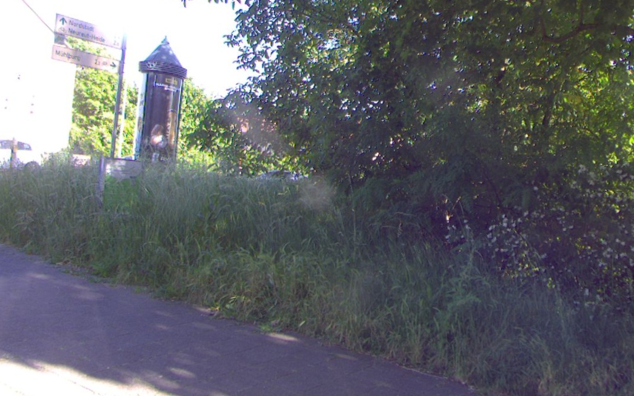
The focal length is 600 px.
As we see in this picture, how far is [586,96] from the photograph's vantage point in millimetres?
14994

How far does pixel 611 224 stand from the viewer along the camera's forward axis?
682 cm

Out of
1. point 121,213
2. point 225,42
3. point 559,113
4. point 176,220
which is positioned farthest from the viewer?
point 559,113

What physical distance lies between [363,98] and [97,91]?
60583 mm

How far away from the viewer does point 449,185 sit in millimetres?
7533

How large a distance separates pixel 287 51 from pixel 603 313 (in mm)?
6053

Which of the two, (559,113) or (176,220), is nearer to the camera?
(176,220)

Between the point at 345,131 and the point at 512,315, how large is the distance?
4894 mm

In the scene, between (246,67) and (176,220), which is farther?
(246,67)

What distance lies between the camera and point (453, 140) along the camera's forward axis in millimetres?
7197

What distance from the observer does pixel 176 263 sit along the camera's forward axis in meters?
7.06

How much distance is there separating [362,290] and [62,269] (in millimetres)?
3776

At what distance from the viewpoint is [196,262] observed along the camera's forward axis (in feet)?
23.4

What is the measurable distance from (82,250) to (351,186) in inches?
143

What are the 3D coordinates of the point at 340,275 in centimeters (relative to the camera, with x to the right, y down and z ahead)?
(26, 80, 639)

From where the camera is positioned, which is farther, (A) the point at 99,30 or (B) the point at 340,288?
(A) the point at 99,30

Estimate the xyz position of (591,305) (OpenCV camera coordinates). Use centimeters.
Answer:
(278, 105, 579)

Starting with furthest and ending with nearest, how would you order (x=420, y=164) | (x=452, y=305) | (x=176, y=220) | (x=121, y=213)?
1. (x=420, y=164)
2. (x=121, y=213)
3. (x=176, y=220)
4. (x=452, y=305)

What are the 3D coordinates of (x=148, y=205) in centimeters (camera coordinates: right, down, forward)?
(-206, 9, 771)

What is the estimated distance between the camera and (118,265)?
729 centimetres

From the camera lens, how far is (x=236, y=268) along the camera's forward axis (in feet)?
22.1

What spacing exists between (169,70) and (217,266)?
55.6ft

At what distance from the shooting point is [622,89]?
1218 centimetres
